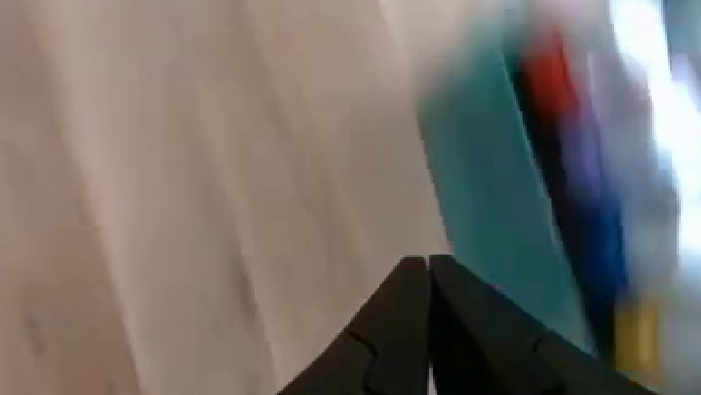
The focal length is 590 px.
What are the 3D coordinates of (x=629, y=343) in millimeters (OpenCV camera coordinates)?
(96, 50, 197)

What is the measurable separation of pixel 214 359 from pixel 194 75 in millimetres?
104

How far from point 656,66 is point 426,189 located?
107 millimetres

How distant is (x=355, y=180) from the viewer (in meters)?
0.244

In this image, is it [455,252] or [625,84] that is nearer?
[625,84]

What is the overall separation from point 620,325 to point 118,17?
0.208 m

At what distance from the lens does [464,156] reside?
23.6 cm

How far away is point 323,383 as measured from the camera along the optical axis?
0.062 m

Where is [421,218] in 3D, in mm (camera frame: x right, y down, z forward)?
(31, 9, 256)

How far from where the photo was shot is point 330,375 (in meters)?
0.063

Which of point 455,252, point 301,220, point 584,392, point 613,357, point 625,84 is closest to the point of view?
point 584,392

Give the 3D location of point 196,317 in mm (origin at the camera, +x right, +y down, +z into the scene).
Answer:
(-53, 41, 206)

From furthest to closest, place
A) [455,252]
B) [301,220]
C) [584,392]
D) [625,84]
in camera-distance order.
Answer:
[455,252] → [301,220] → [625,84] → [584,392]

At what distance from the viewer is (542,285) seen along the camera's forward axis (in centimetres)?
20.4

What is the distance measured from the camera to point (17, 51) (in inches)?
7.68

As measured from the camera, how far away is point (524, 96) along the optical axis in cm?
21.0

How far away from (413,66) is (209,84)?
0.096 metres

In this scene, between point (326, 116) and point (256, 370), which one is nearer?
point (256, 370)

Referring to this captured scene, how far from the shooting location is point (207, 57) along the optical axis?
8.83 inches

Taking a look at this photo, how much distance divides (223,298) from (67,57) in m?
0.099

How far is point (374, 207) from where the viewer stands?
0.246 meters

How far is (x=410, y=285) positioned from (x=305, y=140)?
154 mm

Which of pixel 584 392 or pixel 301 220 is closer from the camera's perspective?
pixel 584 392
